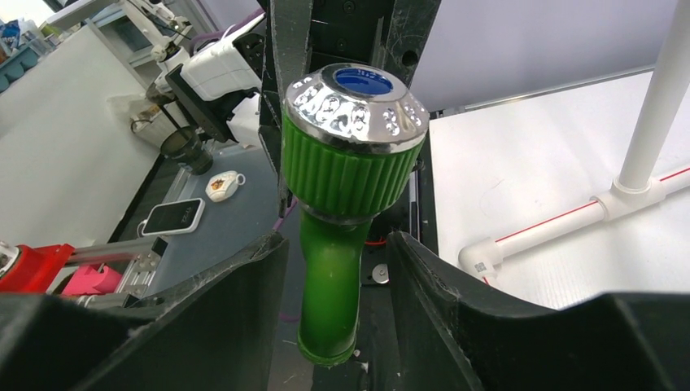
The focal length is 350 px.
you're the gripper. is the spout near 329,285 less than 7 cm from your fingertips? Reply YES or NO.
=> YES
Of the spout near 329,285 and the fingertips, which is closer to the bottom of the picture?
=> the spout near 329,285
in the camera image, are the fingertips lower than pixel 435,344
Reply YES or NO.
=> NO
